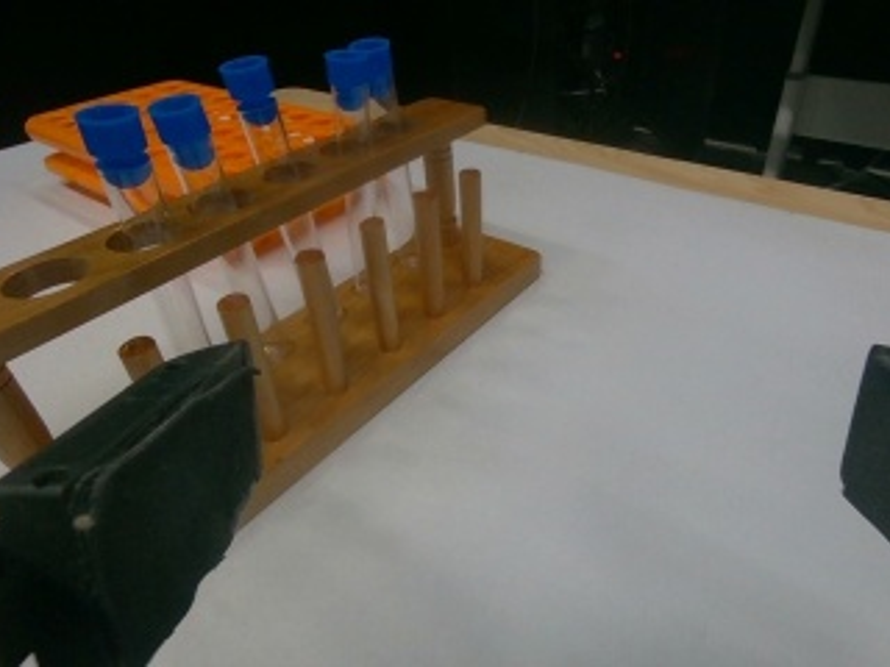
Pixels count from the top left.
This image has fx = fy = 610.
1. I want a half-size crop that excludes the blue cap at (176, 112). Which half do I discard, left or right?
left
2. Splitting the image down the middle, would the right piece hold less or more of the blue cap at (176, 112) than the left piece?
less
